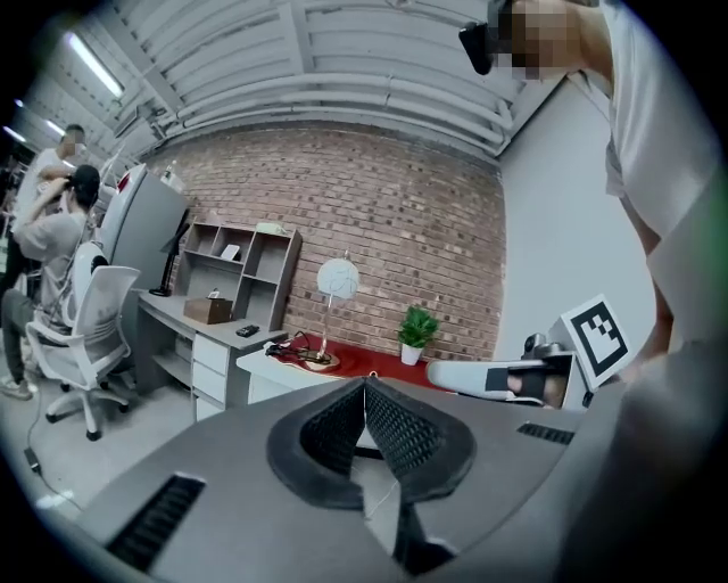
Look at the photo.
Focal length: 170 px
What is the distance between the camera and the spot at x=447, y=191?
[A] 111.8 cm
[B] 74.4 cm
A
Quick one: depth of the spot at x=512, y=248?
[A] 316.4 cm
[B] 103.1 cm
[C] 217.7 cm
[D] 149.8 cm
B
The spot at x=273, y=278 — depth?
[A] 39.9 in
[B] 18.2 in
A
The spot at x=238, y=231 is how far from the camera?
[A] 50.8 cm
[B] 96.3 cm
B
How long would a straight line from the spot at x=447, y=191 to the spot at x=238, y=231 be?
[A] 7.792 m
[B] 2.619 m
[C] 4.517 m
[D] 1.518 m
D
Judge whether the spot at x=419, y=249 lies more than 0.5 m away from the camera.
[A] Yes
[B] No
A
